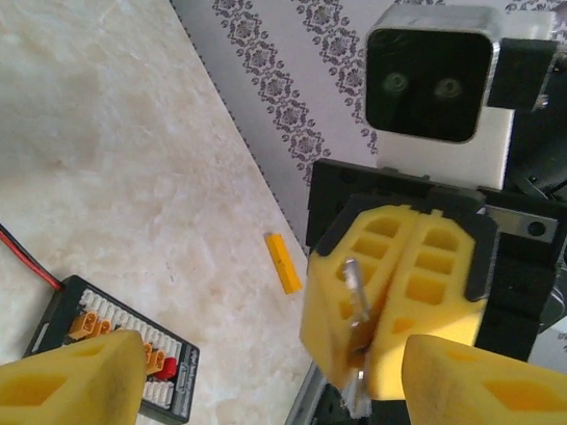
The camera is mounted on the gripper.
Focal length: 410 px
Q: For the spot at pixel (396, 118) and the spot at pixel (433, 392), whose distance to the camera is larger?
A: The more distant is the spot at pixel (396, 118).
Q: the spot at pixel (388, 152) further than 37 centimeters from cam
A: No.
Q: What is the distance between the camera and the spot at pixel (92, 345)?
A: 8.2 centimeters, roughly.
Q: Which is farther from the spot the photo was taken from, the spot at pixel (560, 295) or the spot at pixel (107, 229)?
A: The spot at pixel (107, 229) is further.
